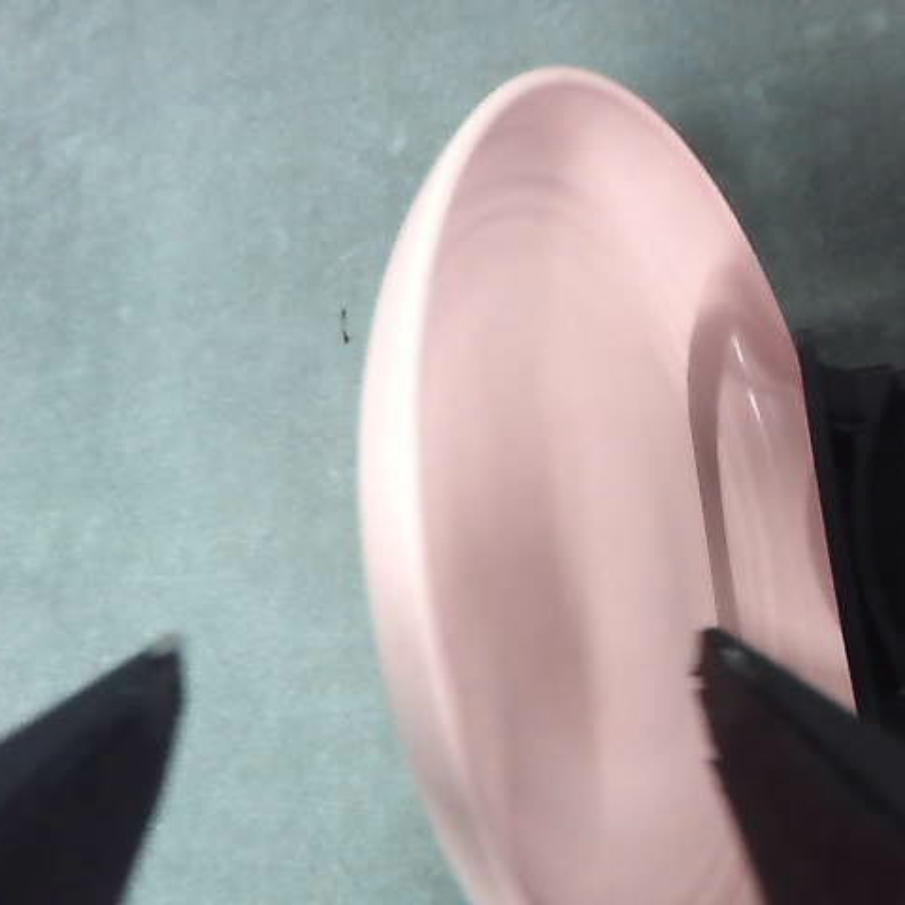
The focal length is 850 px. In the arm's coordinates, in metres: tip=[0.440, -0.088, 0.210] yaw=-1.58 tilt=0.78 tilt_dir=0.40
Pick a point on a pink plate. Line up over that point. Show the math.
Pink plate: pixel (589, 491)
Where the gripper would land: (449, 658)
Error right in the picture ≈ 0.007 m
Error up in the picture ≈ 0.045 m
Picture right, in the arm's axes = (cos(yaw), sin(yaw)) = (cos(-1.58), sin(-1.58)) = (-0.009, -1.000)
Picture up, in the arm's axes = (-sin(yaw), cos(yaw)) = (1.000, -0.009)
Move = error right × picture right + error up × picture up = 0.007 × (-0.009, -1.000) + 0.045 × (1.000, -0.009) = (0.045, -0.007) m
New position = tip + move = (0.440, -0.088) + (0.045, -0.007) = (0.485, -0.095) m
Length of the move = √(0.045² + (-0.007)²) = 0.046 m
Lined up before moving (within 0.02 m)? 0.046 ≥ 0.02, so no
